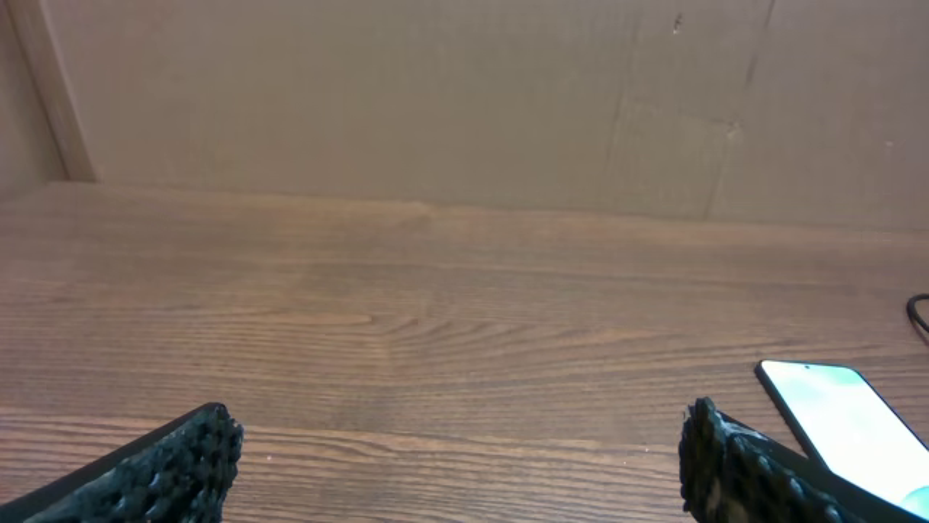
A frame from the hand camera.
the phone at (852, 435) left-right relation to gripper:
right
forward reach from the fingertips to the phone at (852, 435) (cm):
16
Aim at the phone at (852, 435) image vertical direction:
down
